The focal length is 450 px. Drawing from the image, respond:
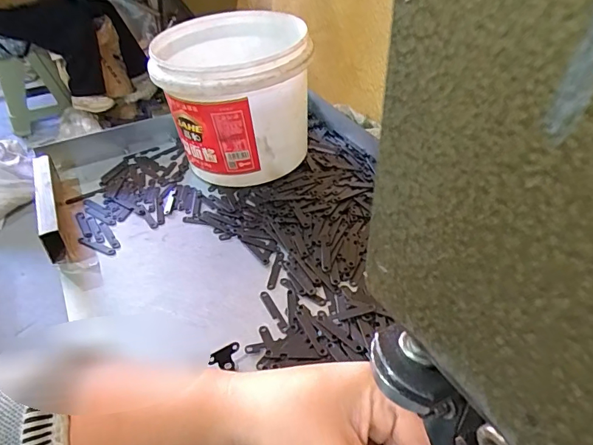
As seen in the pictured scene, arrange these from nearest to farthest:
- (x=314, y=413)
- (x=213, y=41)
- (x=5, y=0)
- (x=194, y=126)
(x=314, y=413) → (x=194, y=126) → (x=213, y=41) → (x=5, y=0)

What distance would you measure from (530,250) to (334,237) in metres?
0.411

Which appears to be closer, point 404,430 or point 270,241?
point 404,430

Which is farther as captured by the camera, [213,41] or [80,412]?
[213,41]

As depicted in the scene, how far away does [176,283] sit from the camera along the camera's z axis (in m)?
0.439

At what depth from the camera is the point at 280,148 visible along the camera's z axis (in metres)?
0.534

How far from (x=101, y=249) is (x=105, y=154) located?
194 millimetres

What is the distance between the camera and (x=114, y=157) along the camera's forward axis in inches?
24.54

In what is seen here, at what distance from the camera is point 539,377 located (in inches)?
2.76

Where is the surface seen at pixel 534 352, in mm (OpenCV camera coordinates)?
(37, 20, 69)

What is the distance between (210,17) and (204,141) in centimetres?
17.6

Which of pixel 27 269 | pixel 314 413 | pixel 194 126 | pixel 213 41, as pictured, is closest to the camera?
pixel 314 413

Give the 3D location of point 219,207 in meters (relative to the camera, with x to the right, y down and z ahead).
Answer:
(-0.091, -0.017, 0.534)

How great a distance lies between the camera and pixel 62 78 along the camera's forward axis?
84.94 inches

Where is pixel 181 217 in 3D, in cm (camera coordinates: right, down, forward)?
(-13.4, -0.6, 52.4)

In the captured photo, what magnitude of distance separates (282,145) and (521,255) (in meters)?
0.479

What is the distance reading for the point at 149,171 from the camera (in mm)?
597

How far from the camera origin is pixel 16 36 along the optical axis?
2.086 m

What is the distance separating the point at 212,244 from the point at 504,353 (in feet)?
1.402

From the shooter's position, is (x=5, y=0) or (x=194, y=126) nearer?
(x=194, y=126)

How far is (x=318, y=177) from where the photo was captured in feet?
1.842

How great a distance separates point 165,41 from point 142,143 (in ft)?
0.512

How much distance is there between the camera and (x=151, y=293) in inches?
16.90
